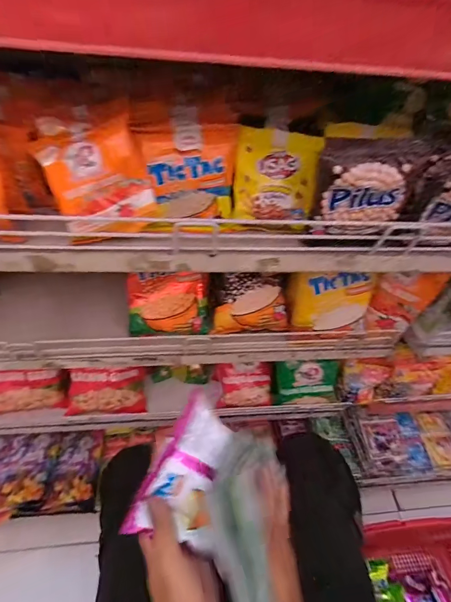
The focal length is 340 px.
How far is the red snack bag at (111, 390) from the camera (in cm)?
66.5
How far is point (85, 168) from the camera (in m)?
0.309
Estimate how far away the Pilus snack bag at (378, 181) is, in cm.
32.5
